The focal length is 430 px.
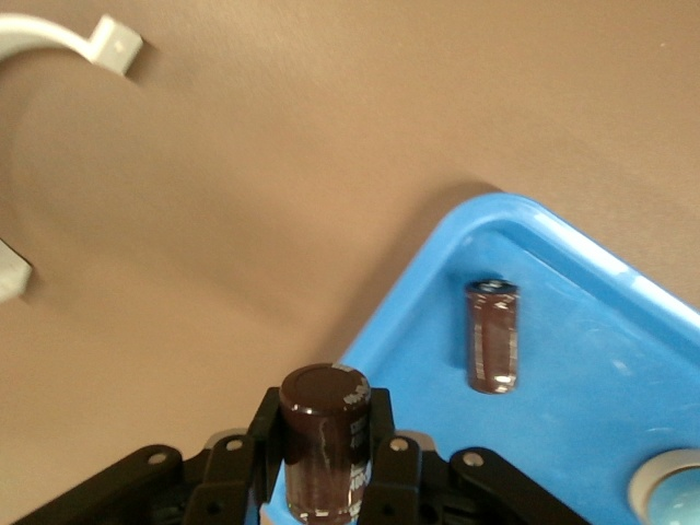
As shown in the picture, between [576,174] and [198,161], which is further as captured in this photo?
[198,161]

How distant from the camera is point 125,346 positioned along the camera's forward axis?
11.73 inches

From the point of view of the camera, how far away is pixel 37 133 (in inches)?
10.55

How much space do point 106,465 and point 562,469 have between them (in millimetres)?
334

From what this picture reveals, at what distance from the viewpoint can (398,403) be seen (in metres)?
0.281

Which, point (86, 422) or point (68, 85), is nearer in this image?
point (68, 85)

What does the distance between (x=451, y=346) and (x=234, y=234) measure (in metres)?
0.154

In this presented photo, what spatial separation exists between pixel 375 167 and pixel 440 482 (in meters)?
0.180

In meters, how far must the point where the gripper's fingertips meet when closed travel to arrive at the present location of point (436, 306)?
0.122

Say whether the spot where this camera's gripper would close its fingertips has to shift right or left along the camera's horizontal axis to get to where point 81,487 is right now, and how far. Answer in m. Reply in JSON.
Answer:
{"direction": "left", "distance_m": 0.053}

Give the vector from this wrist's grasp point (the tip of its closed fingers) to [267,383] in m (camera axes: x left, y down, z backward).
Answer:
(0.049, 0.018, -0.127)

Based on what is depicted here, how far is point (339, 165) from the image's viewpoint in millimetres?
250

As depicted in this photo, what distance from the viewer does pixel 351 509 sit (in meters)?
0.139

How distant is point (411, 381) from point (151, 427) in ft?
0.644

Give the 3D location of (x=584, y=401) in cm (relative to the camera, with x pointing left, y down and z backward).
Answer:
(-14.6, 8.5, -26.5)

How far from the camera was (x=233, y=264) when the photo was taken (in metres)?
0.273

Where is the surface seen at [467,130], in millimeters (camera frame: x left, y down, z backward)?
(-64, -77, -237)

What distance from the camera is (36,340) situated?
30.6cm

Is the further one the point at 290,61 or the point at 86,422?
the point at 86,422

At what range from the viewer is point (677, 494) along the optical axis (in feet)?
0.814

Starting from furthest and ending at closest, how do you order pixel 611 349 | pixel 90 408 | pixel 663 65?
pixel 90 408, pixel 611 349, pixel 663 65

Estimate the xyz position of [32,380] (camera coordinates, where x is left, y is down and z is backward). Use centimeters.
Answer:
(24.1, 8.5, -31.5)

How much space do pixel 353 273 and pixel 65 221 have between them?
0.644 feet

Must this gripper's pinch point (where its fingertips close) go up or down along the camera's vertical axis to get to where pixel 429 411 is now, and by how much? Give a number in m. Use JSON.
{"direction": "down", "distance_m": 0.033}

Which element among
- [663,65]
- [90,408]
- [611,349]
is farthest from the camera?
[90,408]

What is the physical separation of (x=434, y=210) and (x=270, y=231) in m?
0.101

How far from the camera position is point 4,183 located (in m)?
0.279
